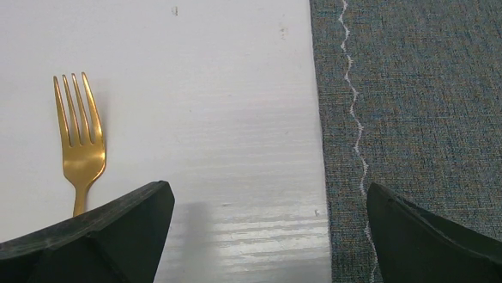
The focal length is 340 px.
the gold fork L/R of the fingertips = left
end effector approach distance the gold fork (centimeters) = 3.4
